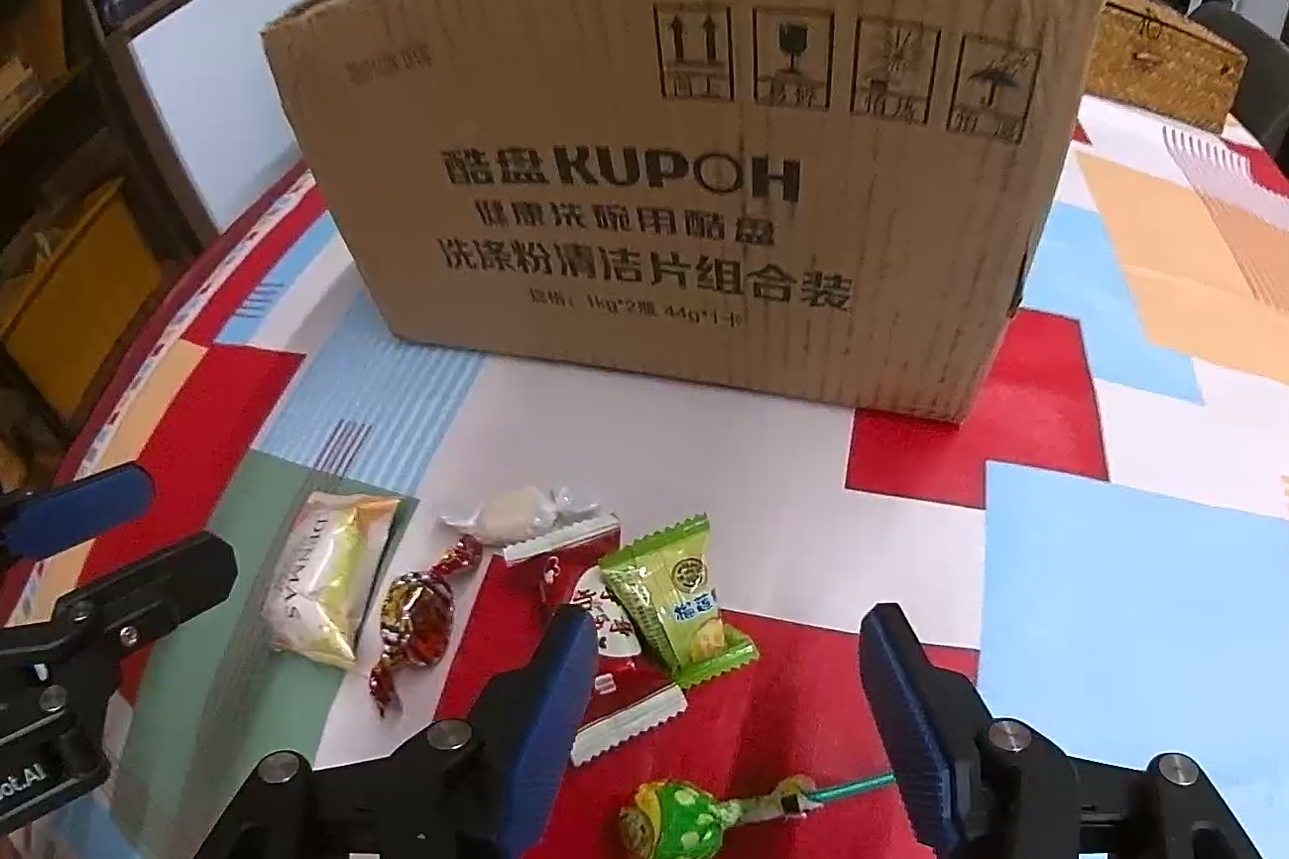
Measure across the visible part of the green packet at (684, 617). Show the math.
Physical size ≈ 4.2 cm
Opposite edges: (650, 535), (710, 678)
Apparent size = √((710 - 650)² + (678 - 535)²) = 155 px
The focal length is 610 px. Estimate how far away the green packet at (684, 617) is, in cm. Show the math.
Depth = focal length · physical size / apparent size = 610 · 4.2 / 155 = 16.5 cm
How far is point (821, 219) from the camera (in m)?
0.144
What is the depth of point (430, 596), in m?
0.159
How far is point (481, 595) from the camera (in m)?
0.176
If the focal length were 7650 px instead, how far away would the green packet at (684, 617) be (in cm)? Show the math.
Depth = focal length · physical size / apparent size = 7650 · 4.2 / 155 = 207.3 cm
